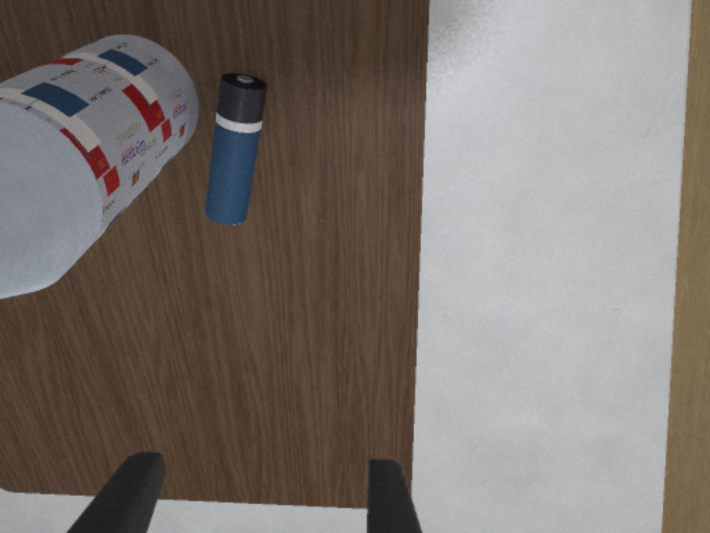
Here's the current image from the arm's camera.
Of the two, the battery at (234, 147) and the spot at pixel (331, 440), the one nearest the camera is the battery at (234, 147).
From where the picture was taken, the bottle at (44, 166) is about 16.9 cm away.
A string stretched from the battery at (234, 147) to the bottle at (44, 166) would measure 10.7 cm.
